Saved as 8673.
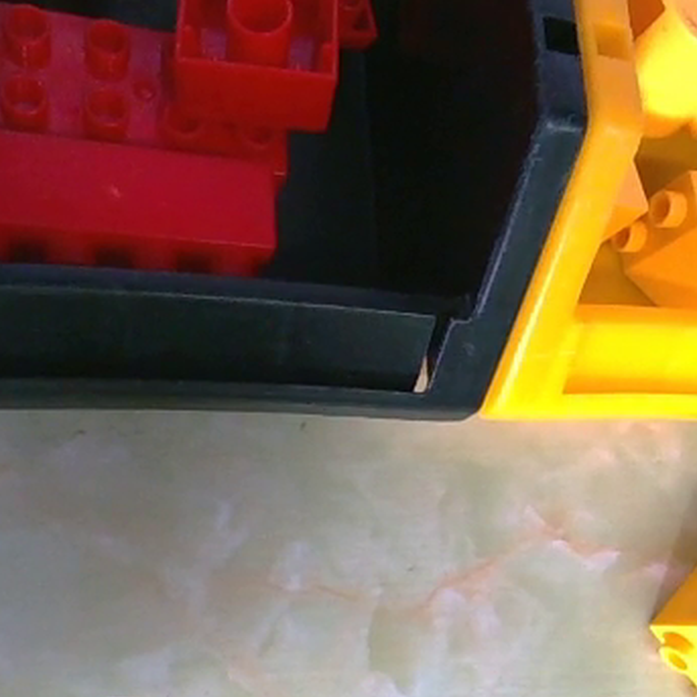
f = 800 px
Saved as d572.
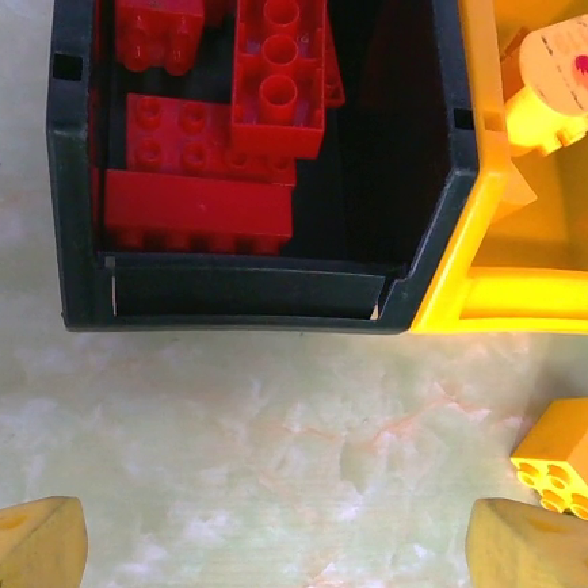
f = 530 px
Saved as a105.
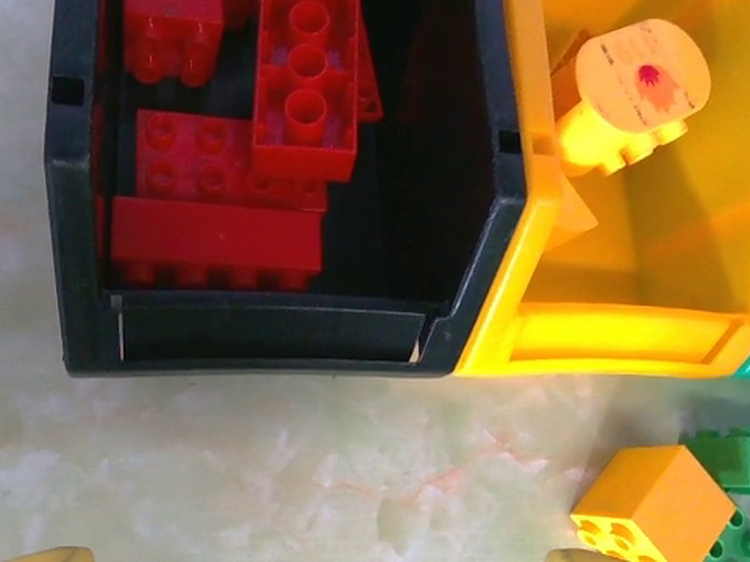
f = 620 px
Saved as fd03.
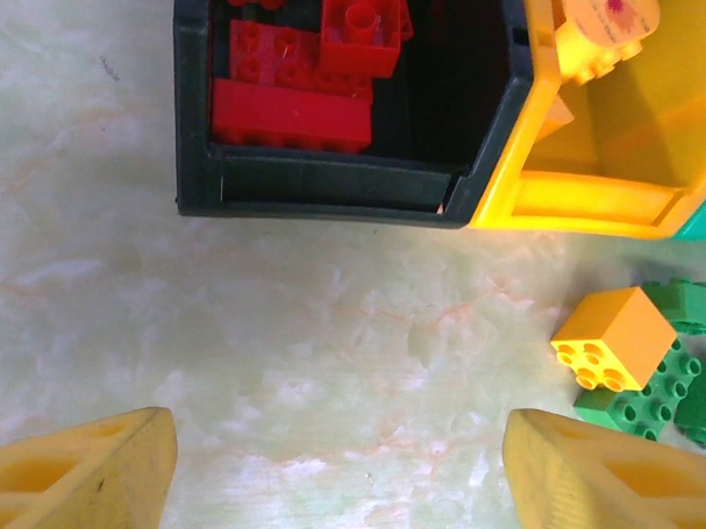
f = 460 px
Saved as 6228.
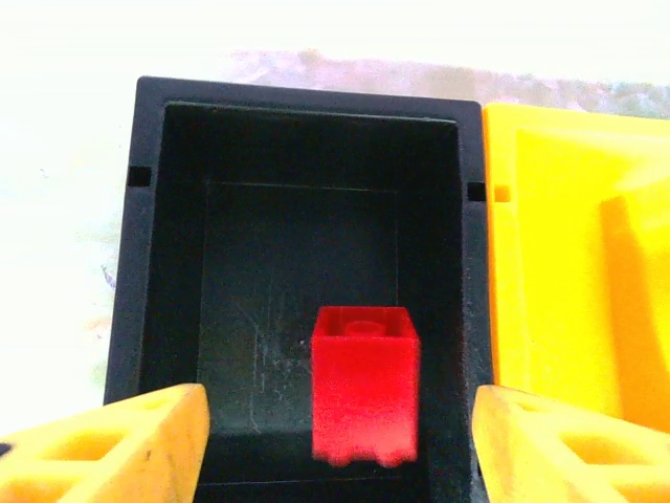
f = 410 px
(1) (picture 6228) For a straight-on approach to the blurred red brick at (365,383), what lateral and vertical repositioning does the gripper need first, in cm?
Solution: right 0.8 cm; down 2.4 cm
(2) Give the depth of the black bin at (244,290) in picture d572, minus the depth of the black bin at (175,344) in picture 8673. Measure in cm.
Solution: 2.6 cm
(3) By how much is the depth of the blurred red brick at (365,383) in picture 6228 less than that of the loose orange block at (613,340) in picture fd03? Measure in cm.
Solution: 8.4 cm
